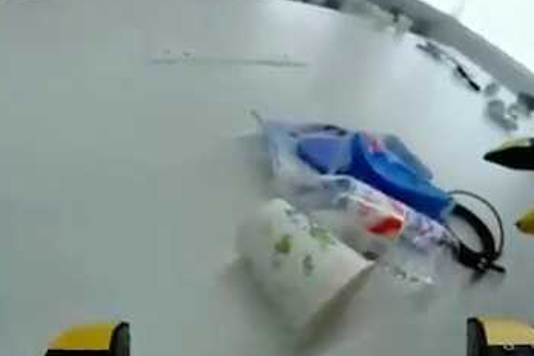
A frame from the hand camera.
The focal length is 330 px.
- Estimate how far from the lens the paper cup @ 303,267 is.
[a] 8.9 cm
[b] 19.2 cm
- [b] 19.2 cm
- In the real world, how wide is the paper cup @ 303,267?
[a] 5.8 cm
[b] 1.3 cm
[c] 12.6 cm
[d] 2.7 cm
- [a] 5.8 cm
